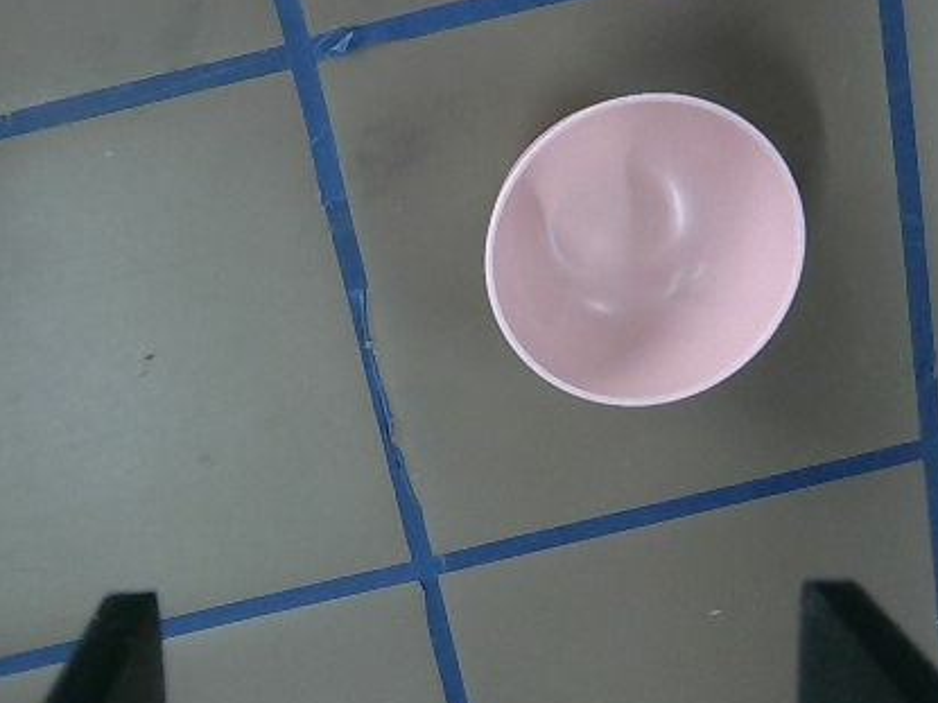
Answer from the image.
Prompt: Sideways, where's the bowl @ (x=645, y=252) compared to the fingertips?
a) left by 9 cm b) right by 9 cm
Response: b

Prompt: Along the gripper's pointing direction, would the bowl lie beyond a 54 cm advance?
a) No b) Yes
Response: a

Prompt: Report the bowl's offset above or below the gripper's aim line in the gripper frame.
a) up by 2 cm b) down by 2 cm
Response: a

